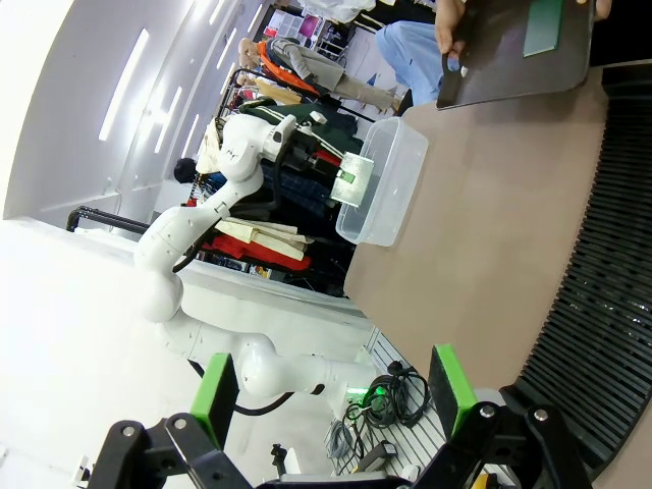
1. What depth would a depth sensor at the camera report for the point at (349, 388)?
1.0 m.
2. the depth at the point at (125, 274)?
1.4 m.
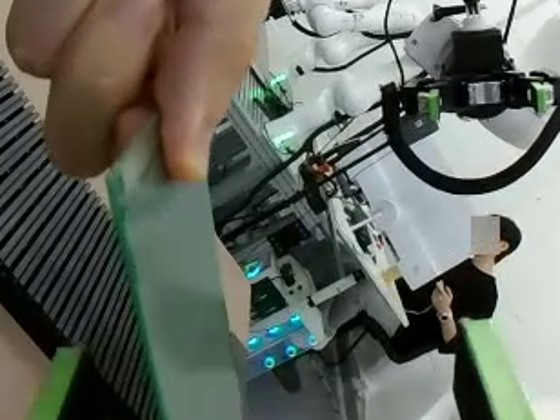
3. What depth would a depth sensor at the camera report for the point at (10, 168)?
0.5 m.
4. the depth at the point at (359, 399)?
4.1 m.
